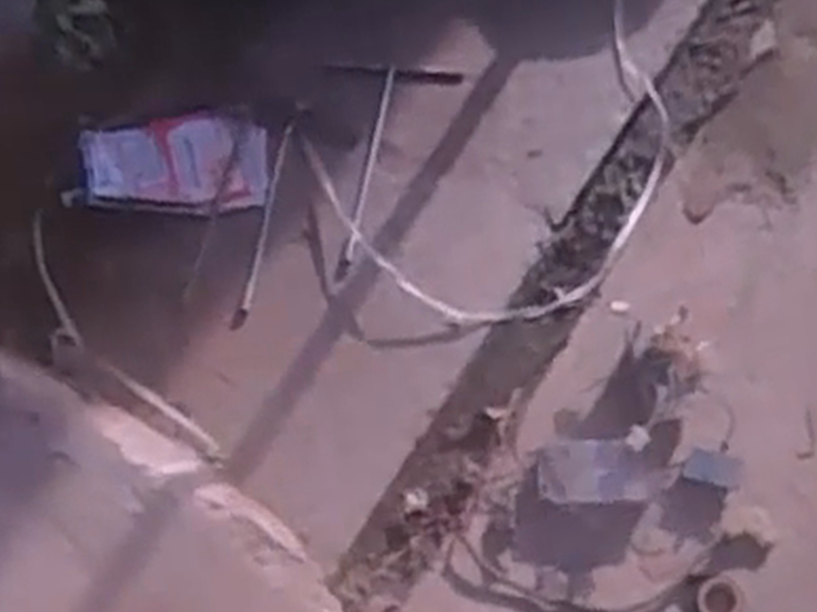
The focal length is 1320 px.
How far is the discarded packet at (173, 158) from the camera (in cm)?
166.5
